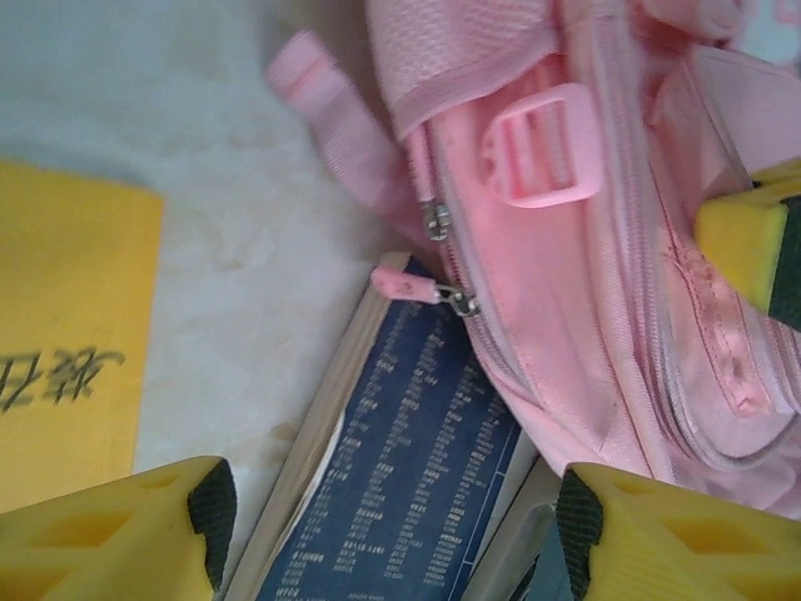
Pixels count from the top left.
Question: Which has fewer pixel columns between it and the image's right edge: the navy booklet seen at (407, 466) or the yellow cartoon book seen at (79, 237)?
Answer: The navy booklet

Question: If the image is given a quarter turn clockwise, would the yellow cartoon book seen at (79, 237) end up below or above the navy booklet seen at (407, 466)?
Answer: Above

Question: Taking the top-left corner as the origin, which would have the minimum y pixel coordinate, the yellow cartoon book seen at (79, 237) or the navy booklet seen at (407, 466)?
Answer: The yellow cartoon book

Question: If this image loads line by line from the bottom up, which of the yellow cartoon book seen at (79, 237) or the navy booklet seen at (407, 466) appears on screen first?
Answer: The navy booklet

